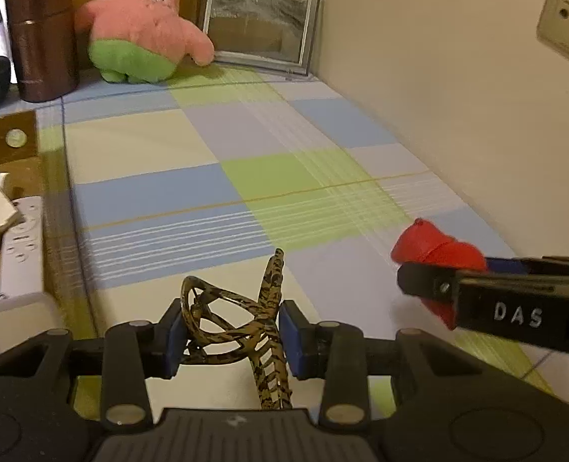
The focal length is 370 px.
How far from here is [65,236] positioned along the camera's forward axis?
1.010 ft

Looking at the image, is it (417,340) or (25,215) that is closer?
(417,340)

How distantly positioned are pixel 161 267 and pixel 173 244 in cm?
2.9

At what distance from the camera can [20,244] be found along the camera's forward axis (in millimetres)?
269

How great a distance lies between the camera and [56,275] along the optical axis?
0.260m

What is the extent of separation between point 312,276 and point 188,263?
0.111 meters

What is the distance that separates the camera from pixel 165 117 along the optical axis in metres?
0.487

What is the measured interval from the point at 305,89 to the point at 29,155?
46.1 cm

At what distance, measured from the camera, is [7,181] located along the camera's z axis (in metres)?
0.309

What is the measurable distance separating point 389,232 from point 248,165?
181 mm

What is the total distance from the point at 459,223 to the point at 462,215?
0.021 meters

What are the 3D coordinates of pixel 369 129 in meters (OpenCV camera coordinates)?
(0.136, -0.157, 0.566)

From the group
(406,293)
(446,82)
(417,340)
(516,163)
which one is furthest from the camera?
(446,82)

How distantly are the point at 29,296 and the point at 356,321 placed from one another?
0.253 m

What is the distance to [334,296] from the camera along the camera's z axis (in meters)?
0.325

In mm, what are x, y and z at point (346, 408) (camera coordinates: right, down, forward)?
(13, 34, 65)

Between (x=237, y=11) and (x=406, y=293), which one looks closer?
(x=406, y=293)

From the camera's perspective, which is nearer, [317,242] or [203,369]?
[203,369]

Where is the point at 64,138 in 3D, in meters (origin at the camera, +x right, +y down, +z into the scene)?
(-0.282, -0.119, 0.415)

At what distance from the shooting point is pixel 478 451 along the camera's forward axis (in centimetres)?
4.9

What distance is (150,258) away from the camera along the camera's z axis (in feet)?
1.030

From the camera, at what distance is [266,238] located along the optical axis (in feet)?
1.179

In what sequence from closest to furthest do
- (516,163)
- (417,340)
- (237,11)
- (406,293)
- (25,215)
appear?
(417,340)
(406,293)
(25,215)
(516,163)
(237,11)
